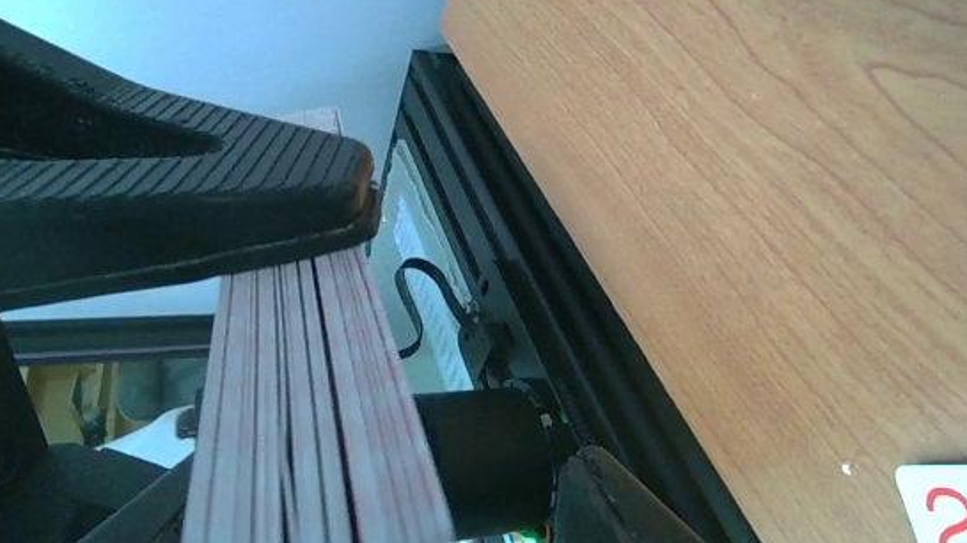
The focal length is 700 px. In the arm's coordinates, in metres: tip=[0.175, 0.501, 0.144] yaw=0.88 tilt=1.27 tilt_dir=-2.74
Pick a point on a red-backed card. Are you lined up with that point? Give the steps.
Red-backed card: at (935, 492)
Spot straight below the gripper: right of the image
Offset right in the image: about -0.019 m
Offset up in the image: about -0.022 m
Image right, in the arm's axes = (cos(yaw), sin(yaw)) = (cos(0.88), sin(0.88)) = (0.637, 0.771)
Image up, in the arm's axes = (-sin(yaw), cos(yaw)) = (-0.771, 0.637)
Move = offset right * image right + offset up * image up = -0.019 * (0.637, 0.771) + (-0.022) * (-0.771, 0.637) = (0.005, -0.029) m
Goal = tip + move = (0.175, 0.501) + (0.005, -0.029) = (0.180, 0.472) m
Distance to move = sqrt(0.005^2 + (-0.029)^2) = 0.029 m
Lined up (within 0.02 m)? 0.029 >= 0.02, so no
